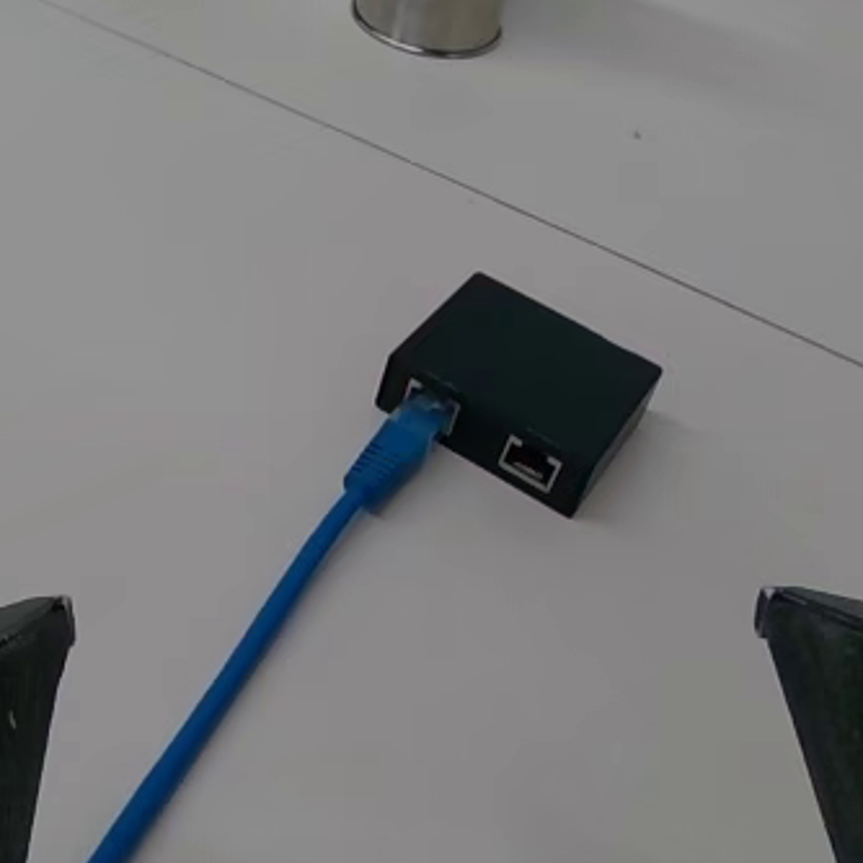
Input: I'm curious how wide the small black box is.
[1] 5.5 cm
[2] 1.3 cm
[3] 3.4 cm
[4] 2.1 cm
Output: 1
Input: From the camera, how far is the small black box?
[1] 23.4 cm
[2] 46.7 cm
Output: 1
